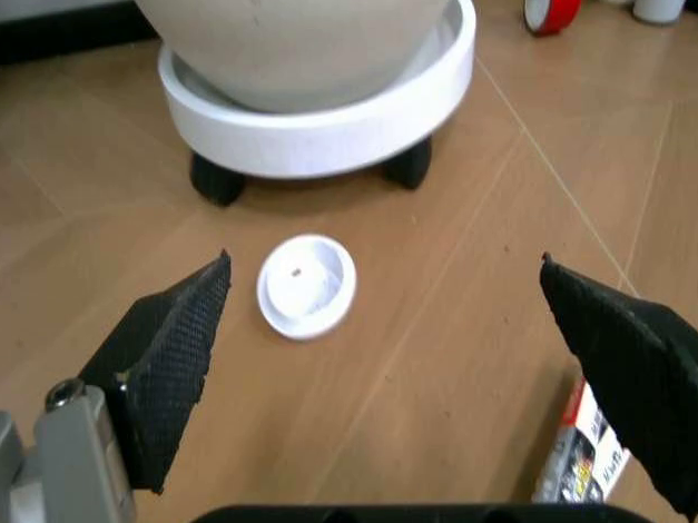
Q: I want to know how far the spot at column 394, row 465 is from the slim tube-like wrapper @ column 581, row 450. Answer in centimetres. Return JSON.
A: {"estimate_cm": 12.8}
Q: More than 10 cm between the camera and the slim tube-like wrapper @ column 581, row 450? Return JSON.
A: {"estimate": true}
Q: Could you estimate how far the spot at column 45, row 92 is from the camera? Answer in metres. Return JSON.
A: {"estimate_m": 0.665}
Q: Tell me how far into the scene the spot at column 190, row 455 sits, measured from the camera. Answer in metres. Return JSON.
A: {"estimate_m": 0.289}
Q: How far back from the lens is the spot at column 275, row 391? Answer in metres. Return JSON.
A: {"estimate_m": 0.313}
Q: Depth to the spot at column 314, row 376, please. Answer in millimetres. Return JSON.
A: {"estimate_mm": 318}
